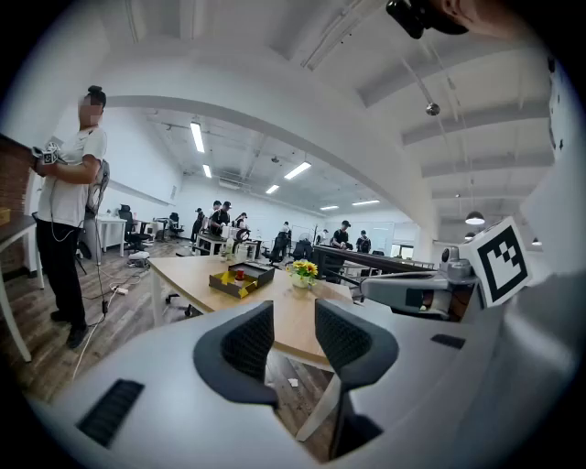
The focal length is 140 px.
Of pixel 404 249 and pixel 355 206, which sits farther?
pixel 355 206

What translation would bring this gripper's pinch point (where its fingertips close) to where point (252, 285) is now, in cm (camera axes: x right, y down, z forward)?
(-21.5, 20.0, 53.5)

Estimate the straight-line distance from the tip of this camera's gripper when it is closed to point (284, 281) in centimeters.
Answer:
86.3

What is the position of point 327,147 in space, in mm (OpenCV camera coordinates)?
(417, -1099, 1546)

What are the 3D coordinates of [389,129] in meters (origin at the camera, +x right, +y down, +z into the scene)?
(2.123, -2.335, 2.273)

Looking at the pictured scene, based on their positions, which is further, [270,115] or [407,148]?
[407,148]

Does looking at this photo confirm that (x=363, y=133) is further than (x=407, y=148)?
No

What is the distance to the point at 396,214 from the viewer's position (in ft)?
16.547

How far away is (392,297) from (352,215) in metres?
6.432

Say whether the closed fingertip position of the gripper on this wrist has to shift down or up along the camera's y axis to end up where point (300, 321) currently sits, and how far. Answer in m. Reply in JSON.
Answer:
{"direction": "down", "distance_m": 0.286}

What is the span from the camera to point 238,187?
5717 mm

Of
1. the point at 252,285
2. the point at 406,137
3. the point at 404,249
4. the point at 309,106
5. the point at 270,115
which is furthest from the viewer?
the point at 404,249

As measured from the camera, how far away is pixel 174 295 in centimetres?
135.1

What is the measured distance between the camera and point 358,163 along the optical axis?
1816 mm

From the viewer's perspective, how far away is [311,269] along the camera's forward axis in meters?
0.890

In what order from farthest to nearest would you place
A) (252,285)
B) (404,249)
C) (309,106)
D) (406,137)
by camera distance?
(404,249)
(406,137)
(309,106)
(252,285)

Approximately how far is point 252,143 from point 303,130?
2838 mm

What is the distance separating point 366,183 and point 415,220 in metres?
2.579

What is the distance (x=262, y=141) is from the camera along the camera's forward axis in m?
3.347

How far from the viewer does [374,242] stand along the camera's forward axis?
5345mm

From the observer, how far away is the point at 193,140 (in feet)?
10.169

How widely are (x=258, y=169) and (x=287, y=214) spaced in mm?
2406

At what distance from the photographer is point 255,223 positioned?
19.920ft

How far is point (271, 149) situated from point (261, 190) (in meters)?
2.384

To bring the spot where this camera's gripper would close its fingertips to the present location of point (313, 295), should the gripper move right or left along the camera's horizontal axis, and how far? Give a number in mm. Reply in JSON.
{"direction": "right", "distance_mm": 106}

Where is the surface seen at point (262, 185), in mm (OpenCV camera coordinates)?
(-1441, -2213, 5978)

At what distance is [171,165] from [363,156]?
5.874 meters
